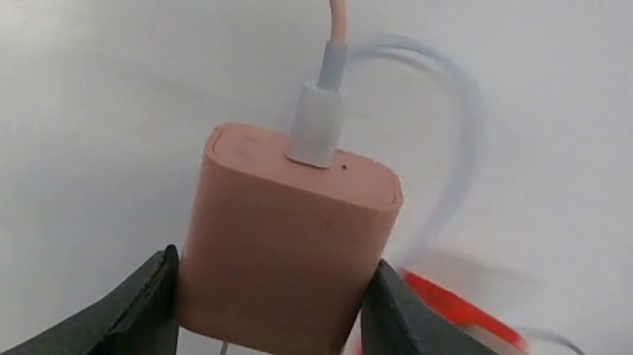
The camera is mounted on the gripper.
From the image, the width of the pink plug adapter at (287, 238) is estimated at 4 cm.
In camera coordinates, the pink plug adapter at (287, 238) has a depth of 12 cm.
